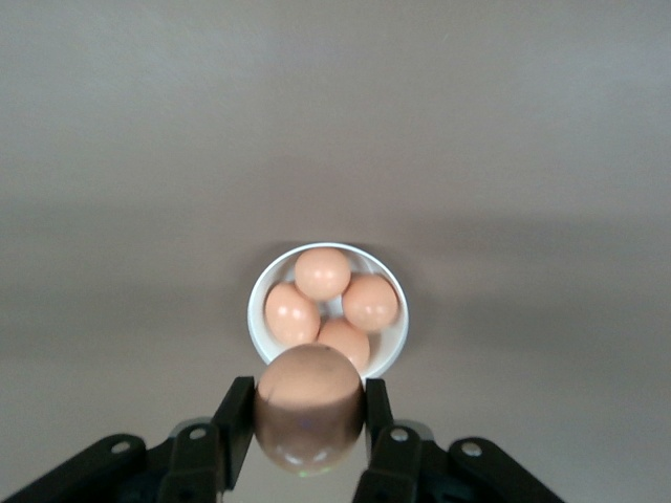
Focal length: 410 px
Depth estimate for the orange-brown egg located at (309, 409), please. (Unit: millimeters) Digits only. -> 141
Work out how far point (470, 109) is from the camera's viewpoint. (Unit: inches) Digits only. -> 11.9
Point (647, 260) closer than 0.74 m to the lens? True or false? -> True.
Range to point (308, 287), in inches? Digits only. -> 11.7
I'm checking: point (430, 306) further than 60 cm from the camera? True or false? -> False.
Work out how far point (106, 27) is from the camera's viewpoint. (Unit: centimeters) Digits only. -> 29.4
